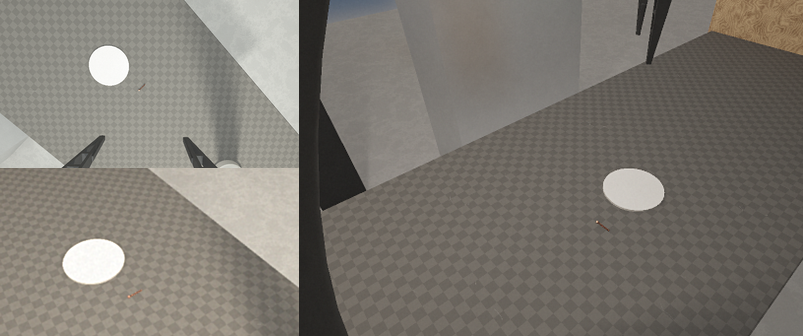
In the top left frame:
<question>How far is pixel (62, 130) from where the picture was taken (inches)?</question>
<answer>It's roughly 18.0 in from the lens.</answer>
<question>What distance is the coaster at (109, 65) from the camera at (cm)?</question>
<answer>About 41.8 cm.</answer>
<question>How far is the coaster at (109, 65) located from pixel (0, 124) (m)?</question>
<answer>Roughly 1.314 m.</answer>
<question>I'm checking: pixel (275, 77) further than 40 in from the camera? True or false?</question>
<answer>true</answer>
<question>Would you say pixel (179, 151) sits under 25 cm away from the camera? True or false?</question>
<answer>false</answer>
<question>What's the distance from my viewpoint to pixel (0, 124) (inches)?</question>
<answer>Roughly 46.7 in.</answer>
